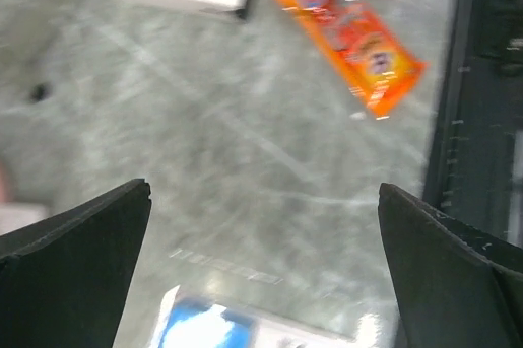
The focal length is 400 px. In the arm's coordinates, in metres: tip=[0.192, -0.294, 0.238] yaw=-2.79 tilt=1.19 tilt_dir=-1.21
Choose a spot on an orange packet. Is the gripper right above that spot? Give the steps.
Orange packet: at (378, 69)
Going straight down, the gripper lands at: (280, 238)
Offset right in the image: about 0.096 m
Offset up in the image: about 0.162 m
Image right, in the arm's axes = (cos(yaw), sin(yaw)) = (cos(-2.79), sin(-2.79)) = (-0.939, -0.344)
Image up, in the arm's axes = (-sin(yaw), cos(yaw)) = (0.344, -0.939)
Move = offset right * image right + offset up * image up = 0.096 * (-0.939, -0.344) + 0.162 * (0.344, -0.939) = (-0.034, -0.185) m
New position = tip + move = (0.192, -0.294) + (-0.034, -0.185) = (0.158, -0.479) m
Distance to move = sqrt((-0.034)^2 + (-0.185)^2) = 0.188 m
Lined up (within 0.02 m)? 0.188 >= 0.02, so no
